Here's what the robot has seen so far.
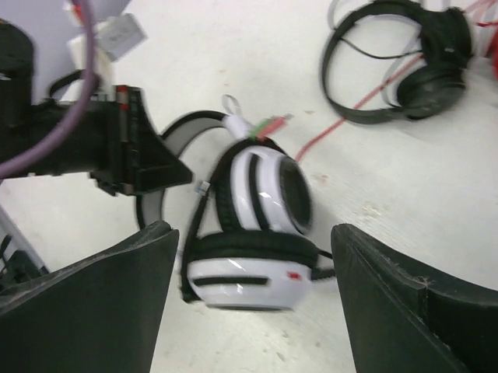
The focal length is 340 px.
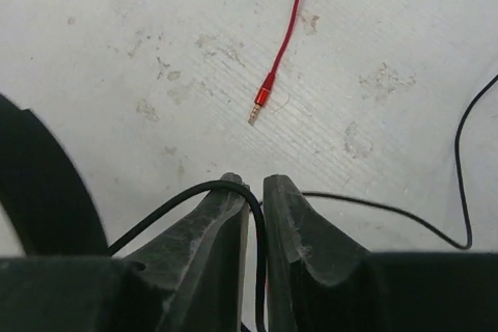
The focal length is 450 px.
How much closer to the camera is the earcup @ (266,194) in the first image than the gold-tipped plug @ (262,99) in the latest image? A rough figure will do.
7 cm.
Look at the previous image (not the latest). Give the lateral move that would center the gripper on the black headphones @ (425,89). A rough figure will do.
17 cm to the right.
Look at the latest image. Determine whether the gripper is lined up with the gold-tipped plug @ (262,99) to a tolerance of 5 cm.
No.
